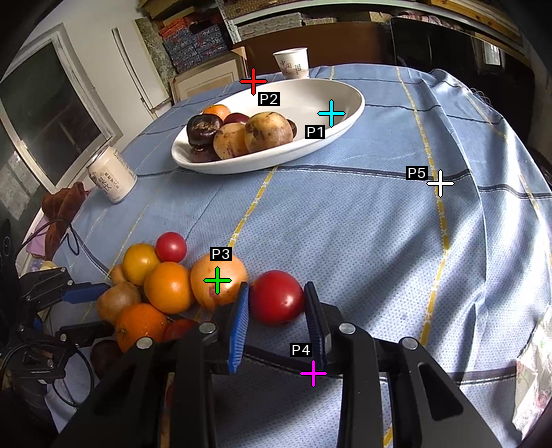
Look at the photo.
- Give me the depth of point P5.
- 14.2 centimetres
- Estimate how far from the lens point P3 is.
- 11.9 centimetres
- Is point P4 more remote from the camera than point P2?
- no
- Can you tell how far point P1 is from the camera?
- 24.0 centimetres
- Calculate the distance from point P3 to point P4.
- 7.6 centimetres
